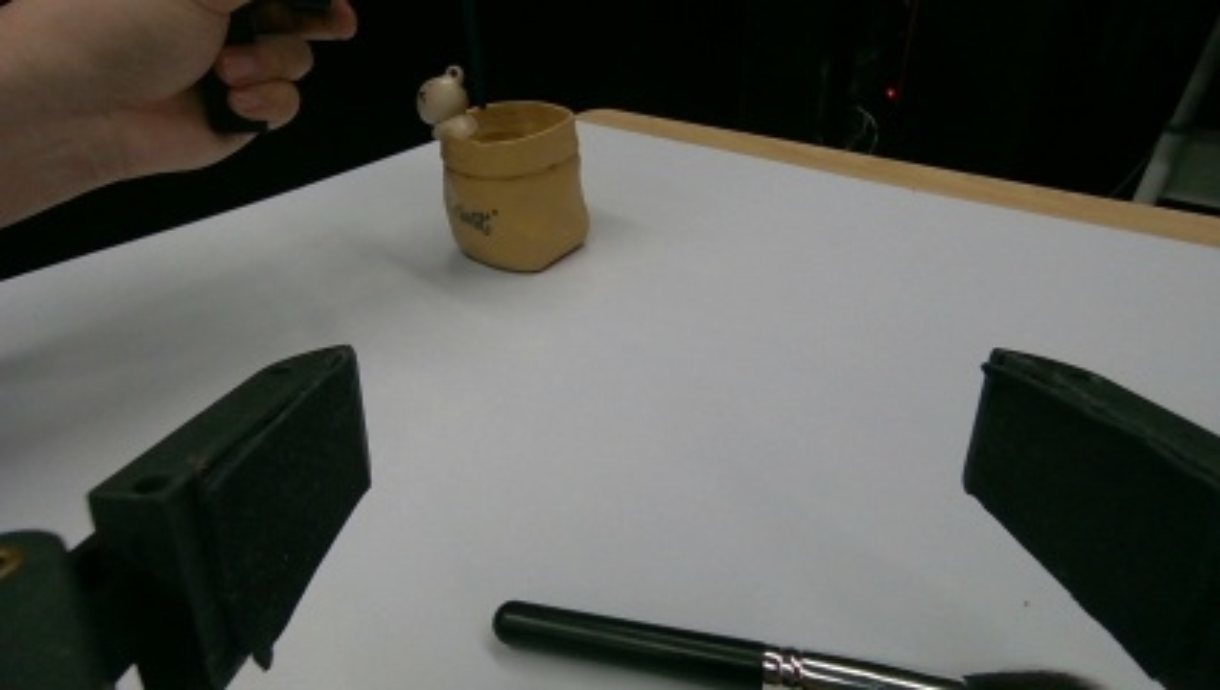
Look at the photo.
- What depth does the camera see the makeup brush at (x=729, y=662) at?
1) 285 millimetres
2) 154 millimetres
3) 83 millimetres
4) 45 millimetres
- 2
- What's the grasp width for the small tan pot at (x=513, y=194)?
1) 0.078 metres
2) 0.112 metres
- 1
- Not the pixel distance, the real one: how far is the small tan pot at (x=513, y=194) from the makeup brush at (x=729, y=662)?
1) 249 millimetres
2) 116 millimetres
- 1
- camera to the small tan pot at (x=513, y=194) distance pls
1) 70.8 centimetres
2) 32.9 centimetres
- 2
